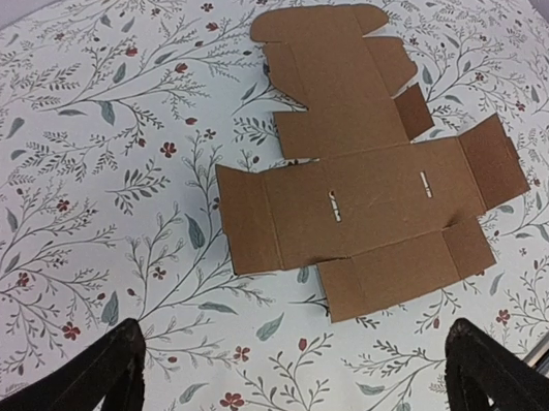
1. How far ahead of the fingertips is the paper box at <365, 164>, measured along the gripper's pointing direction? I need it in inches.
10.4 inches.
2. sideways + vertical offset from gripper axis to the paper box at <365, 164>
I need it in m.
Right: 0.072 meters; down: 0.065 meters.
